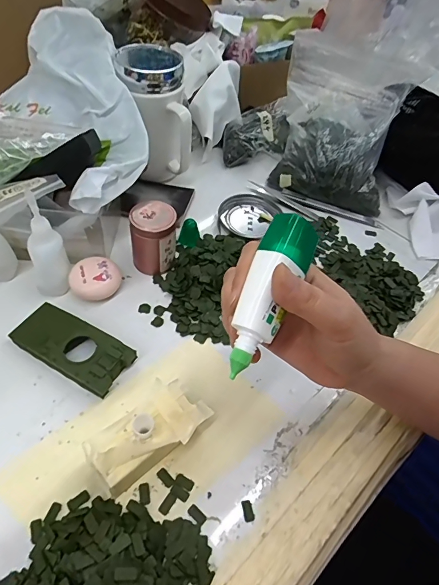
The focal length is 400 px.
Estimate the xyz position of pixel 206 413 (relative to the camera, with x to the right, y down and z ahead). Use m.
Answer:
(-0.010, 0.091, 0.301)

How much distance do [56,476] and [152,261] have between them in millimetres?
209

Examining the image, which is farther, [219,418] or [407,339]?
[407,339]

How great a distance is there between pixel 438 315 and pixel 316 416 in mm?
181

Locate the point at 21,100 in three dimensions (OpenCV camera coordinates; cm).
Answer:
(-20.5, -19.9, 41.3)

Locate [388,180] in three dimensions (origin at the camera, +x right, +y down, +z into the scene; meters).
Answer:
(0.237, -0.157, 0.558)

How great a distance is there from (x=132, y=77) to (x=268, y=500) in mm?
426

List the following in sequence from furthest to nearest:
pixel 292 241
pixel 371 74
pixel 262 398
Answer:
pixel 371 74 > pixel 262 398 > pixel 292 241

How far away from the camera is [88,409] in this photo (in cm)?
32.7

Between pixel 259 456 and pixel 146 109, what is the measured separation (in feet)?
1.22

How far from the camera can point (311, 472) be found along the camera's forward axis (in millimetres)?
312

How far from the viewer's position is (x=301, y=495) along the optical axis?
0.985ft

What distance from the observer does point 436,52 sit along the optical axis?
55.2 cm

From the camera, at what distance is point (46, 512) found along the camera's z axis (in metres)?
0.28

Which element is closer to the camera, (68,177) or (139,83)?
(68,177)

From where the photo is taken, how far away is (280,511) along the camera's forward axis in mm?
292

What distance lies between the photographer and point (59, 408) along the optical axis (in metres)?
0.32

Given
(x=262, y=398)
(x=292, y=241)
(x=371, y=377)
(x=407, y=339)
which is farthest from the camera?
(x=407, y=339)

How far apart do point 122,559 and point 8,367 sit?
0.609 feet

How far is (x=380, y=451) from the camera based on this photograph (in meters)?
0.33

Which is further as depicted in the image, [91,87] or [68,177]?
[91,87]

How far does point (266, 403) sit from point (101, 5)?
0.57 meters

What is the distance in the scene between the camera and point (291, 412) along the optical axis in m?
0.34
